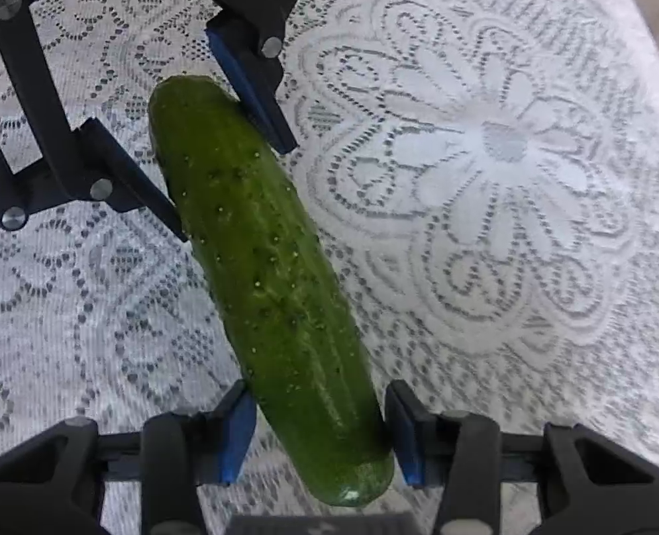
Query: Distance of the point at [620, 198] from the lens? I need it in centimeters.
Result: ~31.0 centimeters
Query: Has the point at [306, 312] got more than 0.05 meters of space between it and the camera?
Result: yep
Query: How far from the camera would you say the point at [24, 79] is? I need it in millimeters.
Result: ~96 millimeters
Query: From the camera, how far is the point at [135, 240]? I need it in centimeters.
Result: ~20.2 centimeters
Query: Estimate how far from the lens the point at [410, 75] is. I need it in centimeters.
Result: ~27.8 centimeters
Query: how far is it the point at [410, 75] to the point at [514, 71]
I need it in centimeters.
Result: ~8.9 centimeters
